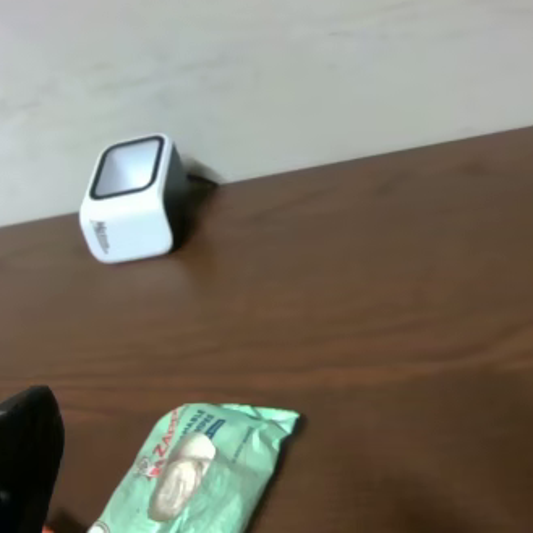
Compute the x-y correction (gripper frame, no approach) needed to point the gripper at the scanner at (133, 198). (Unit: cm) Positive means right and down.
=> (-17.7, 9.9)
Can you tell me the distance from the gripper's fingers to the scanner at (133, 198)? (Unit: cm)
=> 44.1
